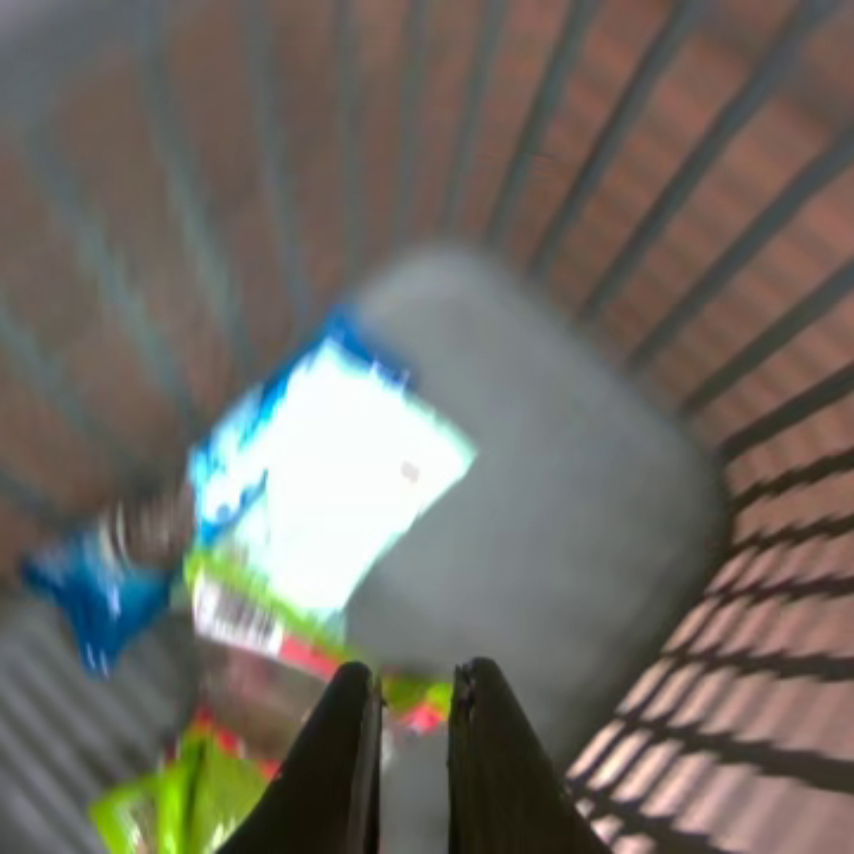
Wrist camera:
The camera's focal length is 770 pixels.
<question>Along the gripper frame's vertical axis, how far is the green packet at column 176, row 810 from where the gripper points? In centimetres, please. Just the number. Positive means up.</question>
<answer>-18.9</answer>
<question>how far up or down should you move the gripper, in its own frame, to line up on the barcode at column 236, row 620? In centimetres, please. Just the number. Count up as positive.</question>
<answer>-13.8</answer>
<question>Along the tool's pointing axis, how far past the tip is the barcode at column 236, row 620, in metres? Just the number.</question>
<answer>0.180</answer>
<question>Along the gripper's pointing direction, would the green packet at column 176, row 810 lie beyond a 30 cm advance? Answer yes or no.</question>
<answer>no</answer>
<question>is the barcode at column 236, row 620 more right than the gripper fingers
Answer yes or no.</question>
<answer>no</answer>
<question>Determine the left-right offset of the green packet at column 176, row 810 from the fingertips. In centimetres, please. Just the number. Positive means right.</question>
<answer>-8.8</answer>
